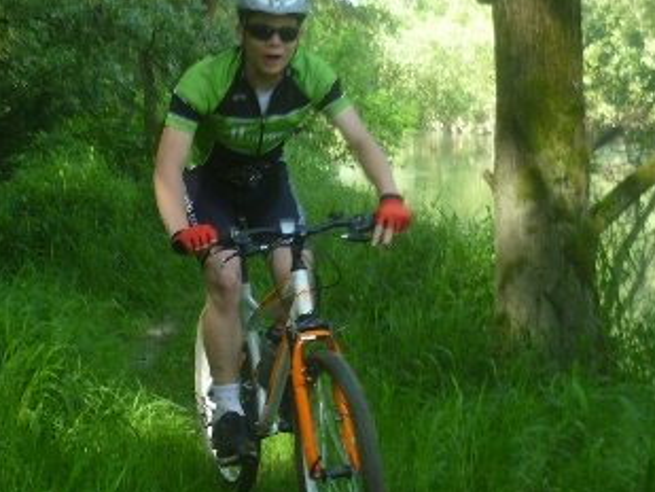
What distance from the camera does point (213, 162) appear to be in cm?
442

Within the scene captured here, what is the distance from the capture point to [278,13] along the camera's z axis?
3.86 metres

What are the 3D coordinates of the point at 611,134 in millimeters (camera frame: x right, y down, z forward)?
(1616, -639, 6356)

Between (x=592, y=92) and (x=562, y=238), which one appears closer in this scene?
(x=562, y=238)

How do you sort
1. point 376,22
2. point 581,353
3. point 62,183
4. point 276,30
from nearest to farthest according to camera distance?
1. point 276,30
2. point 581,353
3. point 62,183
4. point 376,22

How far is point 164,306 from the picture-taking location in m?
8.26

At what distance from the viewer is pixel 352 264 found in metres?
8.04

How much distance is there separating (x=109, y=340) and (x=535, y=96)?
2.72 m

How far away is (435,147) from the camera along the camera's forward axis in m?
53.5

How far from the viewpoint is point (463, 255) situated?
25.2 feet

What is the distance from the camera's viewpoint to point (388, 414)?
186 inches

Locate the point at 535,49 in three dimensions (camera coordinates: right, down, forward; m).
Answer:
(1.03, -0.98, 5.52)

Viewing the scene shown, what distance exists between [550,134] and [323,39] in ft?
68.5

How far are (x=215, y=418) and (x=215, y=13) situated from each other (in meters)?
8.44

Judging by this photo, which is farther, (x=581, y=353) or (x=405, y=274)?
(x=405, y=274)

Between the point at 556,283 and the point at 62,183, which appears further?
the point at 62,183

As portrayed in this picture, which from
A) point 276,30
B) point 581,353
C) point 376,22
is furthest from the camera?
point 376,22

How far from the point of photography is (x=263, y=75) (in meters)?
4.08

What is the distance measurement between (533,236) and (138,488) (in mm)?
2529

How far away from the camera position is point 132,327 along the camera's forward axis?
24.4 ft

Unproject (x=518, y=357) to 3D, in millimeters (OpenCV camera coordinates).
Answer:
(930, 545, 5442)

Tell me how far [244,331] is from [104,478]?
82cm

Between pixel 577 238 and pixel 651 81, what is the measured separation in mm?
2913
